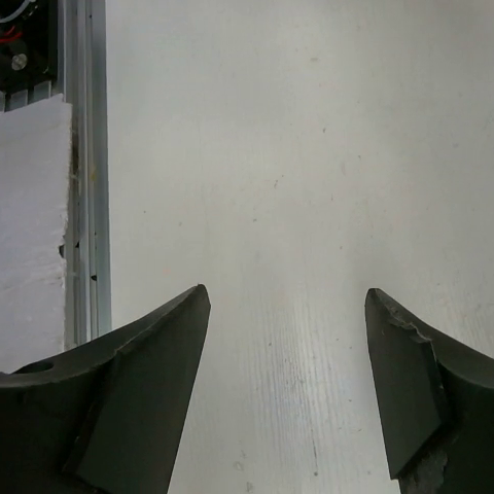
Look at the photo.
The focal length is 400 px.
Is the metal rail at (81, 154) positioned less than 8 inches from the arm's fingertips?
No
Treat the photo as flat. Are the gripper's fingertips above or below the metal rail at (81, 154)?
Below
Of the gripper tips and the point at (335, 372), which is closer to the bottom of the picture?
The point at (335, 372)
